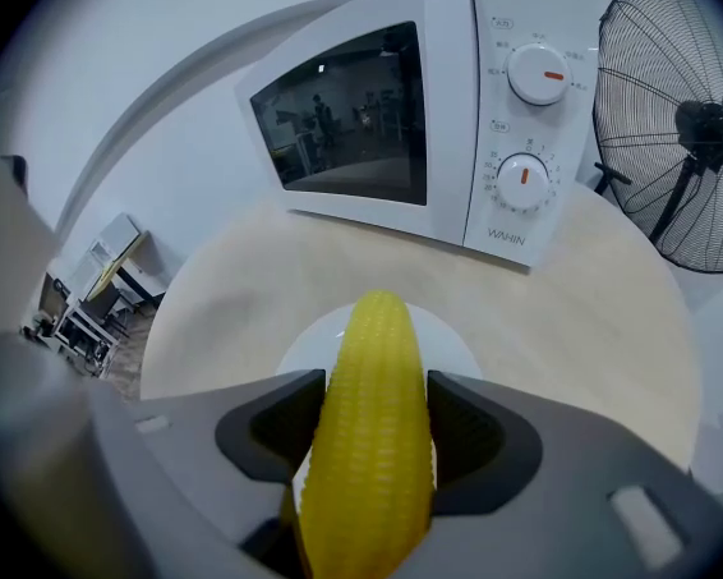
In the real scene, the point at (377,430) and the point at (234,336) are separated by 20.6 centimeters, point to point.
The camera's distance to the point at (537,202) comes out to 10.4 centimeters.
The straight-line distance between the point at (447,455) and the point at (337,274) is 19.9 centimeters.
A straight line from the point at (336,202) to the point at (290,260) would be 10.8 centimeters long.
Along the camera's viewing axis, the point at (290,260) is 27.1 centimeters out.
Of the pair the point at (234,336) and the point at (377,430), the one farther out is the point at (234,336).
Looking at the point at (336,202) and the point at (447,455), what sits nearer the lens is the point at (447,455).
